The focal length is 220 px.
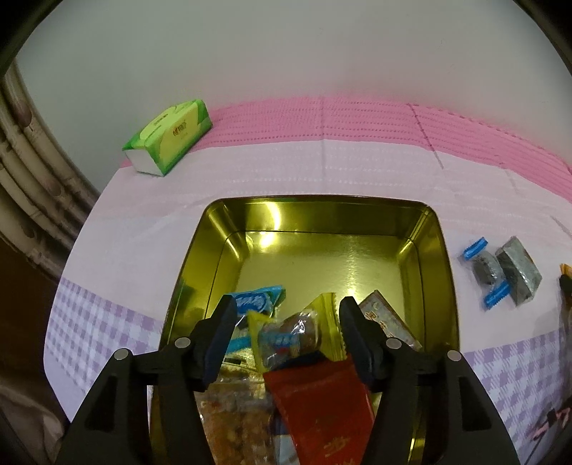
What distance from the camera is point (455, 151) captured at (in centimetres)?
22.4

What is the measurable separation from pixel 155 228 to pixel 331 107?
0.316 m

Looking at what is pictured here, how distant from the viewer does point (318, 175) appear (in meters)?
0.228

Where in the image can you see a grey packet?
(518, 272)

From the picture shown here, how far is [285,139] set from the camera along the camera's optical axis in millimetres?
274

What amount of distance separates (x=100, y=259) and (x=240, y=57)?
0.391m

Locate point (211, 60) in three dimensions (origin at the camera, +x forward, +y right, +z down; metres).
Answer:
(0.281, -0.138, -0.330)

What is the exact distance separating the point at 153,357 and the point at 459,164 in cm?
34.7

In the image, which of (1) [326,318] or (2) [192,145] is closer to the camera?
(1) [326,318]

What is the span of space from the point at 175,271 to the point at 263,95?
343 millimetres

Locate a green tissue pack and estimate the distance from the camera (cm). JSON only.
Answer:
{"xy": [168, 137], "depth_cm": 26.2}

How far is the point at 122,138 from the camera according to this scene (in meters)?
0.442

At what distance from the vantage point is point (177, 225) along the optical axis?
0.223m

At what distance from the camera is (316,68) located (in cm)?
28.3

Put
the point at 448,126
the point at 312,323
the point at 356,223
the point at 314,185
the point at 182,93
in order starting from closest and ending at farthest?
the point at 312,323
the point at 356,223
the point at 314,185
the point at 448,126
the point at 182,93

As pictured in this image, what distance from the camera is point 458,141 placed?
0.236m

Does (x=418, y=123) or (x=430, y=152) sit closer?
(x=430, y=152)

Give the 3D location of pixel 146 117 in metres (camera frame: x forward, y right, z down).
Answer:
(0.389, -0.342, -0.303)

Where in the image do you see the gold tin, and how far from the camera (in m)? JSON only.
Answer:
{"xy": [434, 272], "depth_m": 0.127}

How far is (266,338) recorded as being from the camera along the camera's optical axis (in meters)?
0.117

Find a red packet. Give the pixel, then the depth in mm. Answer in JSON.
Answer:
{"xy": [318, 404], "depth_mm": 99}
